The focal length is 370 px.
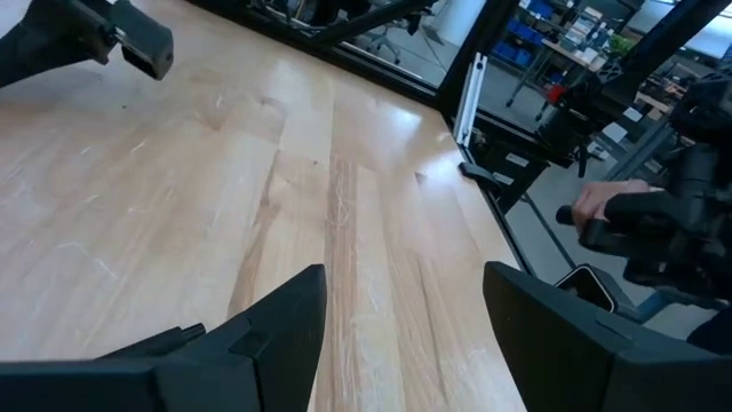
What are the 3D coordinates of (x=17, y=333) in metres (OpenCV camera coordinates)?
(-0.130, 0.046, 0.136)

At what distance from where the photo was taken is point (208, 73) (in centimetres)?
36.0

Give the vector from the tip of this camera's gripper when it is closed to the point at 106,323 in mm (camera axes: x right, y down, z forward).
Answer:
(-118, 28, 42)

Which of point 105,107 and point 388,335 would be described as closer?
point 388,335

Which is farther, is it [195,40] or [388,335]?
[195,40]

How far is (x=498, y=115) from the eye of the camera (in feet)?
2.198

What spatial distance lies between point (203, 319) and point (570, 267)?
2.347 metres

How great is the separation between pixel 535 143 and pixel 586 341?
0.651 meters

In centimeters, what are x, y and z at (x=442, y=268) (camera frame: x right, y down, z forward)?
(5.5, 4.4, 28.0)

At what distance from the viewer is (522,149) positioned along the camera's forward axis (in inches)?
25.44

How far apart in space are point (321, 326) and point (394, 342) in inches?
4.79

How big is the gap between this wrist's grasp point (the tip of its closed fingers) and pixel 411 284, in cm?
14.6

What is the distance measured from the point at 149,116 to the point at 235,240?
133mm

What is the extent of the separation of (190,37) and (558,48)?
436.7 centimetres

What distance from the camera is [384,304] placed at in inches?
8.89

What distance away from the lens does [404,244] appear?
0.929ft

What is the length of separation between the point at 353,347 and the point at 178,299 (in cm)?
8.9

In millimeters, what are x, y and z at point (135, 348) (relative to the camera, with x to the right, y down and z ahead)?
(-93, 55, 146)

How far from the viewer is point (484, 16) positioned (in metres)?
0.531

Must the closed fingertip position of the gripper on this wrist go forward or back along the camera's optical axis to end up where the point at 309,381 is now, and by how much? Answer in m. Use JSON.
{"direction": "back", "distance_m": 0.023}

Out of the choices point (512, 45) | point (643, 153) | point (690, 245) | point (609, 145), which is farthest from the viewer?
point (512, 45)

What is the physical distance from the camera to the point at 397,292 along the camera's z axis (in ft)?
0.787

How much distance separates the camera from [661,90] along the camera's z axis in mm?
2999

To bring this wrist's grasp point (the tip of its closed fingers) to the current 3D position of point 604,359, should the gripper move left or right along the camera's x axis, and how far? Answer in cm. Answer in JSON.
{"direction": "right", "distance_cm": 2.8}

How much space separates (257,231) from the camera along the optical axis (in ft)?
0.748

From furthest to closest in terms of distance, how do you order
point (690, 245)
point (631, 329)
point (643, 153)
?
point (643, 153)
point (690, 245)
point (631, 329)

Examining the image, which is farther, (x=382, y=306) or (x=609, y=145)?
(x=609, y=145)
